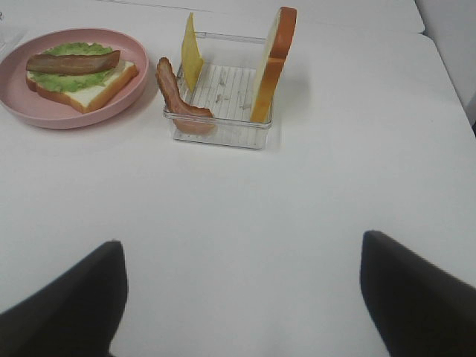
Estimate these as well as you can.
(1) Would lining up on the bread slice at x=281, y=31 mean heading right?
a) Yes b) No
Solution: a
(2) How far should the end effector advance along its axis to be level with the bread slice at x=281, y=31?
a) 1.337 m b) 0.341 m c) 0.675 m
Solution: b
